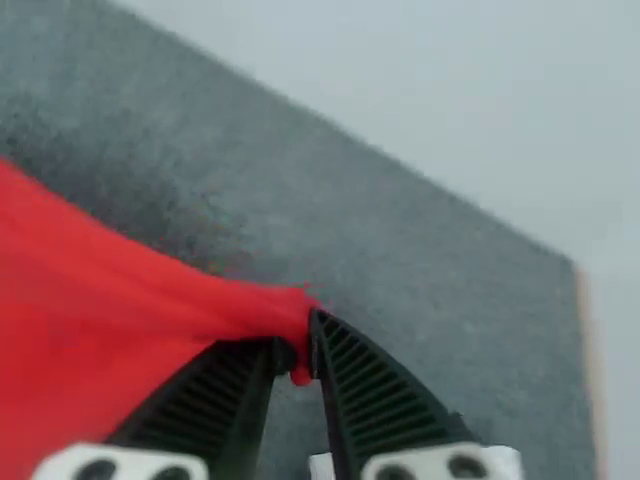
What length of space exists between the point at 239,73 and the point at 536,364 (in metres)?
0.468

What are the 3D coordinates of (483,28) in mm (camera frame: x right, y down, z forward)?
(140, -194, 413)

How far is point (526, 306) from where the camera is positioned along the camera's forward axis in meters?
0.556

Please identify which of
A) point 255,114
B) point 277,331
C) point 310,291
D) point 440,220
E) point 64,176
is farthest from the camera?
point 440,220

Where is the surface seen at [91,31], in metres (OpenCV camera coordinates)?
(-0.224, -0.197, 0.425)

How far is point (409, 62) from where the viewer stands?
1.496 ft

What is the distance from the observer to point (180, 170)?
15.96 inches

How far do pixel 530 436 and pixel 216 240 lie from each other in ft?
1.231

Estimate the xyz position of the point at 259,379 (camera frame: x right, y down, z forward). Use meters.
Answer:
(-0.016, 0.032, 0.104)

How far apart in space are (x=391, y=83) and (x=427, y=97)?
0.135 feet

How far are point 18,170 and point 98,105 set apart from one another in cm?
9.2

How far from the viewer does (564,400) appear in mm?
516

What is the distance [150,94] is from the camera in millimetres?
426

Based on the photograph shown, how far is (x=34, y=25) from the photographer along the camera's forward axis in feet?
1.308

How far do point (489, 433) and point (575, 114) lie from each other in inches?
12.95

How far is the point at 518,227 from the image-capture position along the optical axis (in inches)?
23.83

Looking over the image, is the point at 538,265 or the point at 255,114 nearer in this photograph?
the point at 255,114

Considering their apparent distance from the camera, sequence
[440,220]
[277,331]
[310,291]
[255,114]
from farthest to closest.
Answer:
[440,220] → [255,114] → [310,291] → [277,331]

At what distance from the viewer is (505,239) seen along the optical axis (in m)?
0.594

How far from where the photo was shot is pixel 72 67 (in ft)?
1.308

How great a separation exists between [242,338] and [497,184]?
1.639 ft

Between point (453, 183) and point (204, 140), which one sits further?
point (453, 183)

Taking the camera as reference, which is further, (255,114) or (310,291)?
(255,114)
